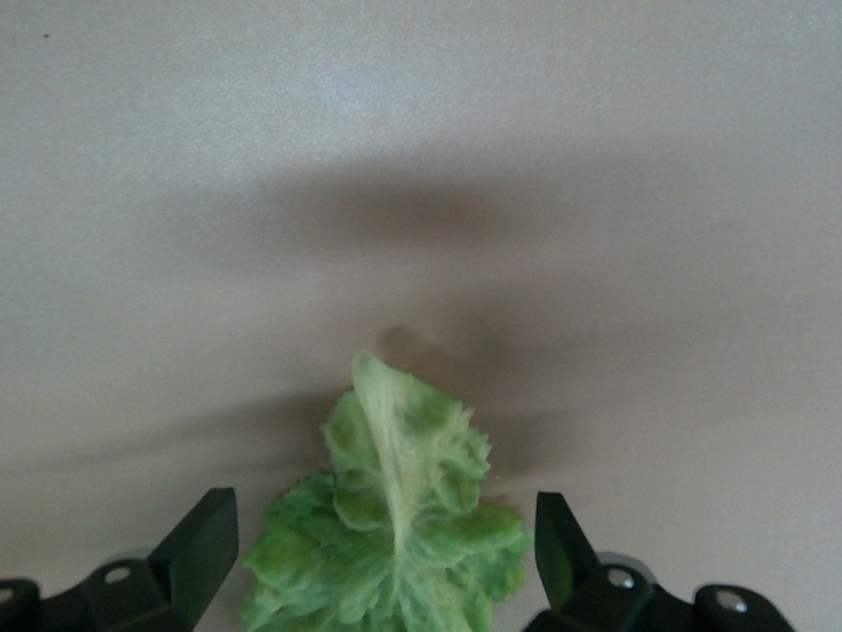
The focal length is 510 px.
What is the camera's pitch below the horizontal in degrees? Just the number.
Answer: 73
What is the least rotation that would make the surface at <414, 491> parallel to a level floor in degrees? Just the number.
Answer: 20
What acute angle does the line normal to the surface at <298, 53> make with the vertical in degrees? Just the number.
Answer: 0
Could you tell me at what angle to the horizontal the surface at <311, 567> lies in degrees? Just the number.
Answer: 30
